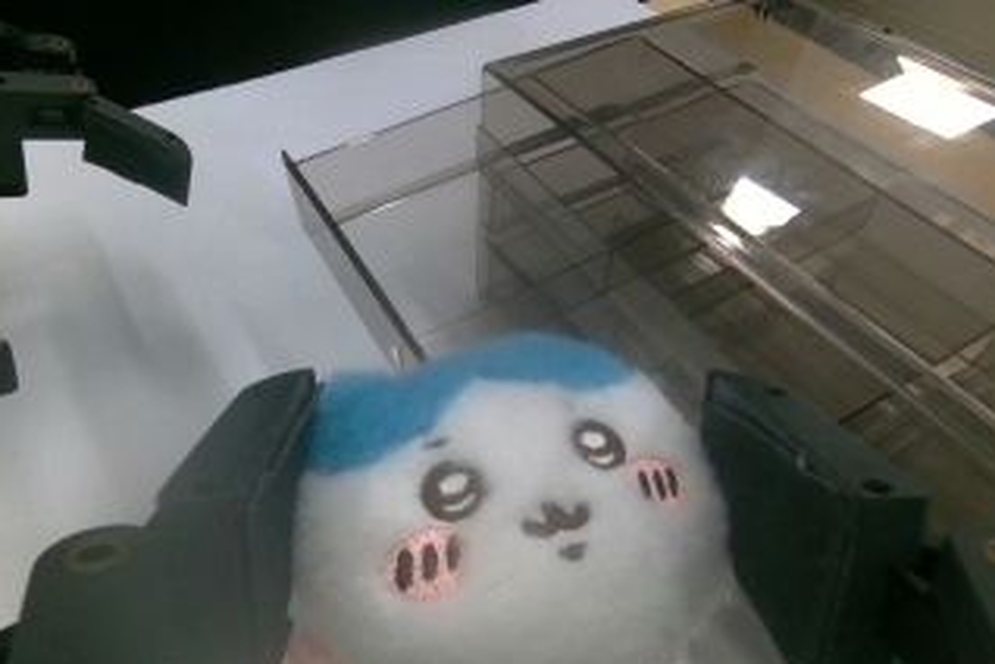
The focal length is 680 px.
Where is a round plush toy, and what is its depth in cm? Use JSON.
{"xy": [511, 527], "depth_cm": 6.9}
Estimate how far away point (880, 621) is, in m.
0.07
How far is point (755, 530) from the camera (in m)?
0.08
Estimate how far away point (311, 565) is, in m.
0.07
